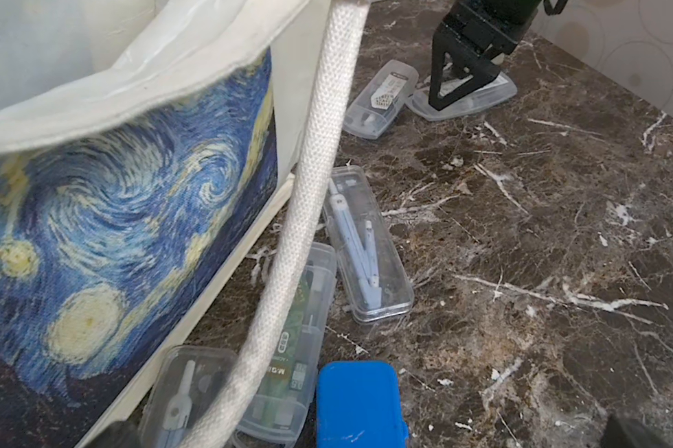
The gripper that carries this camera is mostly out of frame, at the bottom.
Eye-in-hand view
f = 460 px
| the bag handle at (308, 217) distance (gripper tips) | 0.114 m. |
